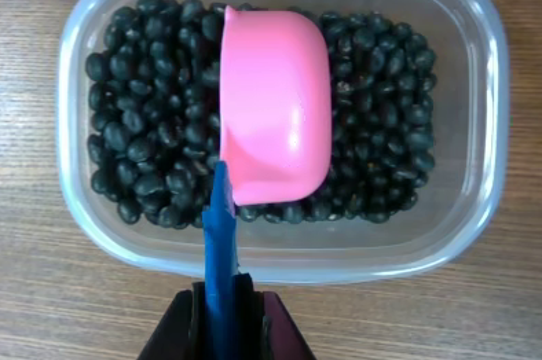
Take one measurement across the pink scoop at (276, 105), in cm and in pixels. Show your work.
Actual size ≈ 3.5 cm
Opposite edges: (220, 105), (330, 105)
Size in pixels = 330 - 220 = 110 px
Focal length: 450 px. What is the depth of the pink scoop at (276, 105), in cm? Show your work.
Distance = focal length · actual size / size in pixels = 450 · 3.5 / 110 = 14.3 cm
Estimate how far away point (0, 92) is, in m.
0.242
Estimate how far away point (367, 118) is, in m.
0.197
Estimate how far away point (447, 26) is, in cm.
16.5
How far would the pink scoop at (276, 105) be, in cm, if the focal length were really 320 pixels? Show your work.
Distance = focal length · actual size / size in pixels = 320 · 3.5 / 110 = 10.2 cm
